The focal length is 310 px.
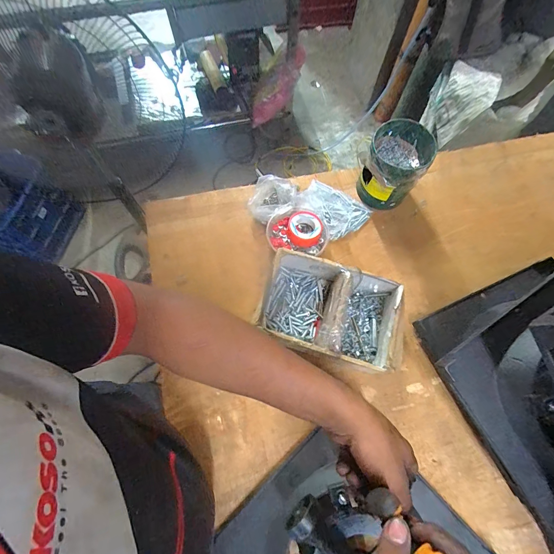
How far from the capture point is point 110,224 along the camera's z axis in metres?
1.507

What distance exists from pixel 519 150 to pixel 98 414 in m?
0.919

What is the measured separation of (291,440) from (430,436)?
224 mm

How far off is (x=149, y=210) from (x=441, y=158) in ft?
2.120

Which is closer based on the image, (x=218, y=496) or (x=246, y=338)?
(x=246, y=338)

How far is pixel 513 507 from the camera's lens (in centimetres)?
46.1

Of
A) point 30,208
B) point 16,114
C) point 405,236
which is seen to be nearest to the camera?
point 405,236

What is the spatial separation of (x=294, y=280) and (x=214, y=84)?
1.417 m

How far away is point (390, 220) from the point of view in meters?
0.626

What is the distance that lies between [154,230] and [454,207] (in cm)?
62.2

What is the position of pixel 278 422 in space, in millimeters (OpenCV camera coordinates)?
(3, 235, 495)

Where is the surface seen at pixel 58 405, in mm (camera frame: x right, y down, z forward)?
(-152, 89, 213)

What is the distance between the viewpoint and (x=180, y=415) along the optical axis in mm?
488

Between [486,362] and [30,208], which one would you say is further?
[30,208]

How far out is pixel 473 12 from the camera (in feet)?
2.796

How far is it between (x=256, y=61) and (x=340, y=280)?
1.443m

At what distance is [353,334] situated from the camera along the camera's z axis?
531mm

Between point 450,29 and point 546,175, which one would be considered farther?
point 450,29

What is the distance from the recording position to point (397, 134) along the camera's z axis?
572mm

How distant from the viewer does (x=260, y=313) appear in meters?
0.474

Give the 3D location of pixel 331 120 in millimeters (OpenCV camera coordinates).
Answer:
(324, -936, 1828)

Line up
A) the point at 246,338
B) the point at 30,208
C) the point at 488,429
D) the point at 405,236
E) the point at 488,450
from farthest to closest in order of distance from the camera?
the point at 30,208, the point at 405,236, the point at 488,450, the point at 488,429, the point at 246,338

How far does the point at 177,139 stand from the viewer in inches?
62.92
